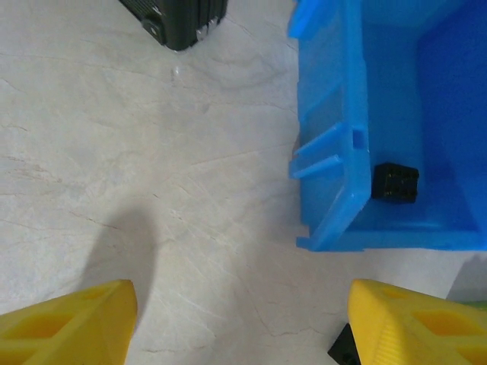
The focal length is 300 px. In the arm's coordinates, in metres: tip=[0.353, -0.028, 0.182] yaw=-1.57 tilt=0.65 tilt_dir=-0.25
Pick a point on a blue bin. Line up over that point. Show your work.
Blue bin: pixel (393, 84)
Spot straight below the gripper: (205, 258)
Error right in the picture: about 0.185 m
Error up in the picture: about 0.166 m
Picture right, in the arm's axes = (cos(yaw), sin(yaw)) = (cos(-1.57), sin(-1.57)) = (0.001, -1.000)
Picture up, in the arm's axes = (-sin(yaw), cos(yaw)) = (1.000, 0.001)
Move = error right * picture right + error up * picture up = 0.185 * (0.001, -1.000) + 0.166 * (1.000, 0.001) = (0.166, -0.185) m
Target = tip + move = (0.353, -0.028) + (0.166, -0.185) = (0.519, -0.213) m
Distance to move = sqrt(0.166^2 + (-0.185)^2) = 0.249 m
Lined up to begin with (within 0.02 m)? 0.249 >= 0.02, so no
